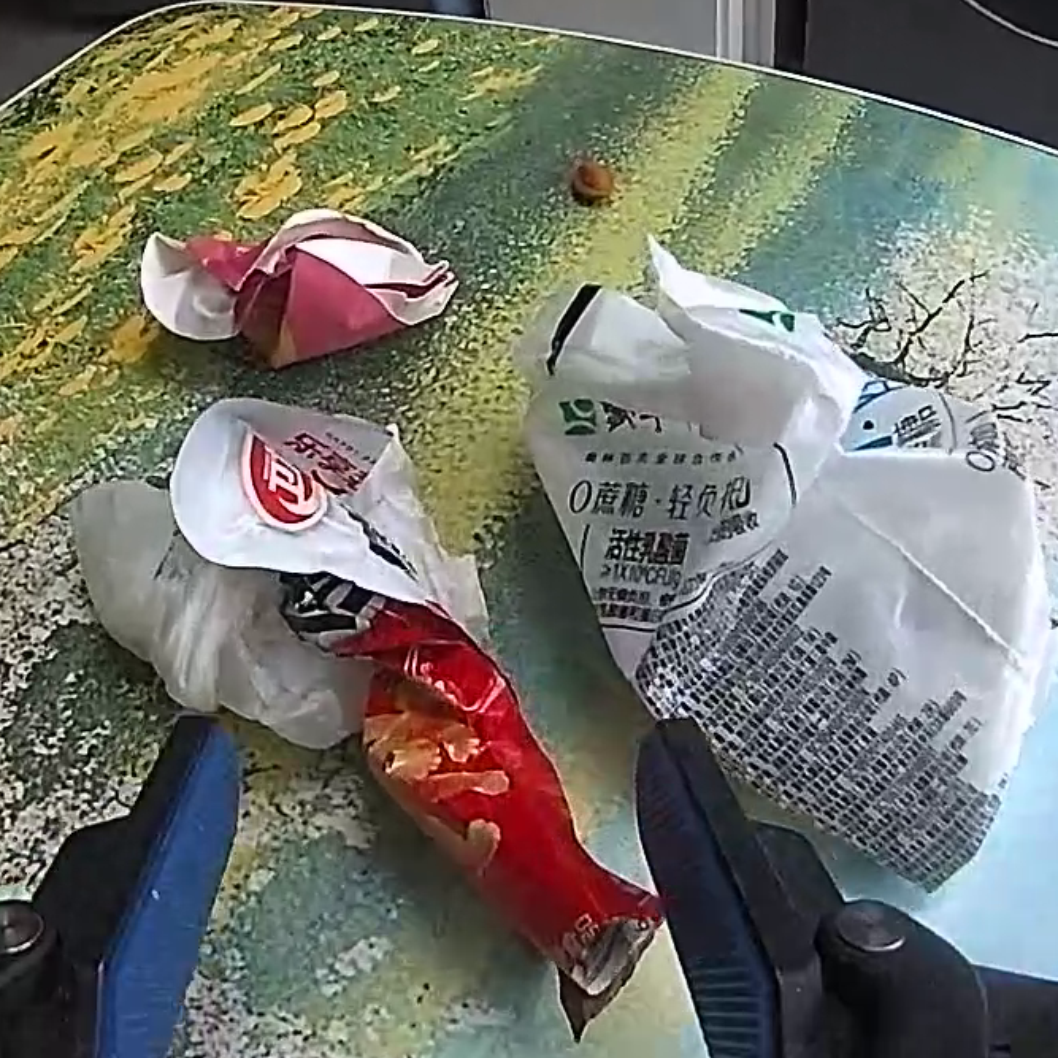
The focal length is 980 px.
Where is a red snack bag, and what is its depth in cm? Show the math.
Pixel: (456, 751)
Edges: (415, 819), (535, 737)
Apparent span = sqrt((535 - 415)^2 + (819 - 737)^2) = 145 px
True span ≈ 2.0 cm
Distance from the camera = focal length * true span / apparent span = 980 * 2.0 / 145 = 13.5 cm
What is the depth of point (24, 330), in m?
0.263
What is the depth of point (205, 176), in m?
0.301
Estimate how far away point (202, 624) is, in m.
0.159
